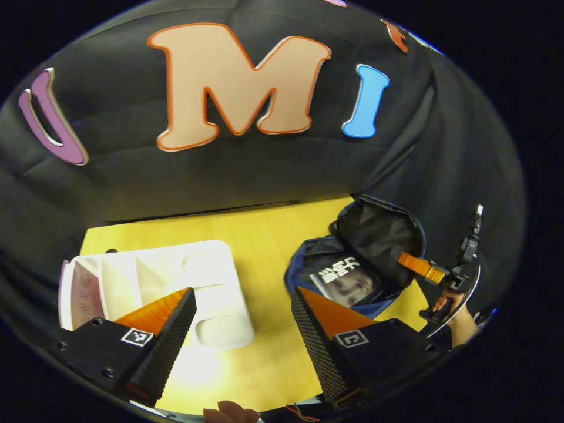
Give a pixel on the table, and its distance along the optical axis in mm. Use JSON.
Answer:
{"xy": [258, 235], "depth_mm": 599}

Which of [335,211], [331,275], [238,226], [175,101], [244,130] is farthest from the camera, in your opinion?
[335,211]

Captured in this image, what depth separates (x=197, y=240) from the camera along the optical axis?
52.4 centimetres

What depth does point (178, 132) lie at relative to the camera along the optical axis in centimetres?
29.2

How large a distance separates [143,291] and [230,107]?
1.499 feet

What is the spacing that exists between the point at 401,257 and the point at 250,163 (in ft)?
1.479

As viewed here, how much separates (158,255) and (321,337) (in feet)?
1.112

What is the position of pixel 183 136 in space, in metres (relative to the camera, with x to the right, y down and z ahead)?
(-0.186, -0.171, 0.305)

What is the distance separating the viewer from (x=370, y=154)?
60.4cm

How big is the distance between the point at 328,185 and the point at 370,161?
20.1 cm

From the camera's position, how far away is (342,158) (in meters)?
0.577

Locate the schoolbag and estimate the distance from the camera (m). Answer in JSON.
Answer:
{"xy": [306, 262], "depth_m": 0.513}

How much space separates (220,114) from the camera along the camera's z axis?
30.1 centimetres

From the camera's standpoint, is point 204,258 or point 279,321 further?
point 279,321

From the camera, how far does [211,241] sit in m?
0.336

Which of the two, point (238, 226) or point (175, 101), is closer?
point (175, 101)

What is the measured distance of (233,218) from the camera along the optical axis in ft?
2.039

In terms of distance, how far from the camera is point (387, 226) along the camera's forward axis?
390 mm

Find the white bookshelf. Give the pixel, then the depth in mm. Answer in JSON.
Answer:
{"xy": [164, 282], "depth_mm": 365}

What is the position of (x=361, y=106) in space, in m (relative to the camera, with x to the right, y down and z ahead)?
(0.241, -0.329, 0.420)
